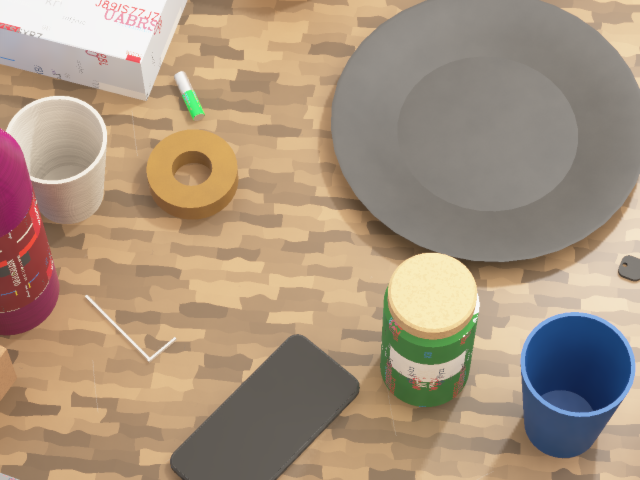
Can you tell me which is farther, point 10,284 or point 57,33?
point 57,33

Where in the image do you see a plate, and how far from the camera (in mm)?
(488, 127), 1537 mm

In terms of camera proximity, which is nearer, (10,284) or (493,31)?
(10,284)

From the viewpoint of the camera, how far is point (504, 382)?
1.44 metres

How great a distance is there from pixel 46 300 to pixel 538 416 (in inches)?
15.07

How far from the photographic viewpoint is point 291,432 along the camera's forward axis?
140.9 centimetres

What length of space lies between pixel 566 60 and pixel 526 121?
65 mm

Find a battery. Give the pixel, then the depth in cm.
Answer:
(189, 96), 154.4 cm

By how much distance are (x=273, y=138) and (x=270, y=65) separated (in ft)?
0.23

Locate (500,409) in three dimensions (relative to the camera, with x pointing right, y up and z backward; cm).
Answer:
(13.5, -12.7, -142.5)

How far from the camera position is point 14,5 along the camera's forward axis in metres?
1.53

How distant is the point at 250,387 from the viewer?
1426 millimetres

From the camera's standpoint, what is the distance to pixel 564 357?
54.68 inches

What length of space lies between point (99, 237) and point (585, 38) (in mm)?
427

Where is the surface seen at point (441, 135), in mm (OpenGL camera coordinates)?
(98, 84, -1533)

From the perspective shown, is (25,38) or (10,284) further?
(25,38)

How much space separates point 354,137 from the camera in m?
1.52

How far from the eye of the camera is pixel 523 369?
132.3 cm

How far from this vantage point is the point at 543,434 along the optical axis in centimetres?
137.0
